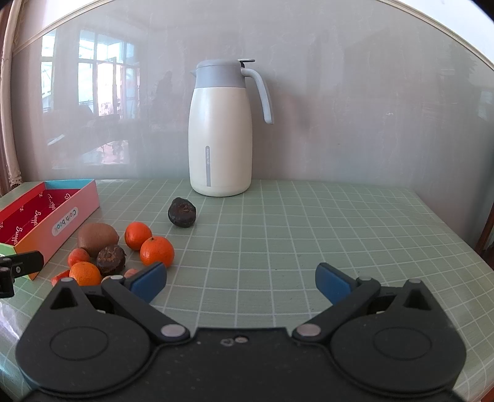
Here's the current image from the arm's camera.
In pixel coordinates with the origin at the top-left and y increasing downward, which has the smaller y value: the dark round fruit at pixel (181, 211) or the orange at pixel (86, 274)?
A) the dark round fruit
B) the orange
A
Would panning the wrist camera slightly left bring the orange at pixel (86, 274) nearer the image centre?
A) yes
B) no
A
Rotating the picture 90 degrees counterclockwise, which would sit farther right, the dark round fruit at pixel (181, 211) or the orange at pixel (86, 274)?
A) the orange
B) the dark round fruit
A
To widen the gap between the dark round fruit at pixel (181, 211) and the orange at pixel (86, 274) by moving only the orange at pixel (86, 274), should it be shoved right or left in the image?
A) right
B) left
B
